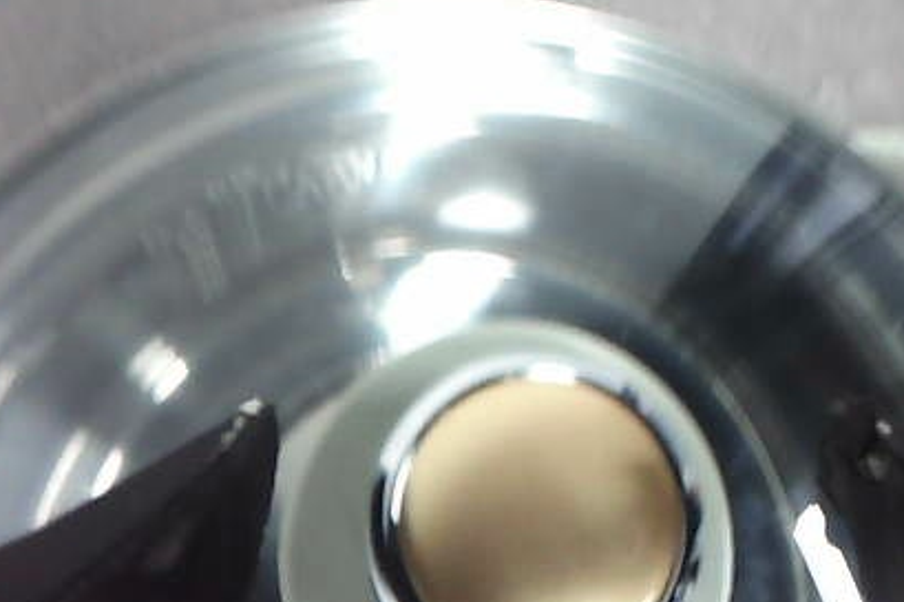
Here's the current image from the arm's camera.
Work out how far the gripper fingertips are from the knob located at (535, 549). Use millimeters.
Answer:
16 mm
